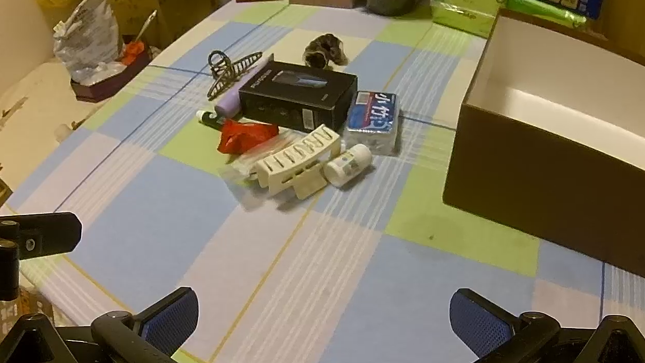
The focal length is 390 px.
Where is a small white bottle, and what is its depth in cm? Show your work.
Position in the image: (350, 165)
Opposite edges: (327, 180), (370, 151)
Size in the image = √((370 - 327)² + (180 - 151)²) = 52 px
Physical size ≈ 5.2 cm
Depth = focal length · physical size / size in the image = 390 · 5.2 / 52 = 39.0 cm
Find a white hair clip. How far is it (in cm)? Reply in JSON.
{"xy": [297, 162], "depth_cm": 35.2}
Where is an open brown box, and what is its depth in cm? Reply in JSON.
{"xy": [583, 131], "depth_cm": 41.0}
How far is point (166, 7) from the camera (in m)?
1.16
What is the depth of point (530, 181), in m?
0.29
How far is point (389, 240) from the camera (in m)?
0.34
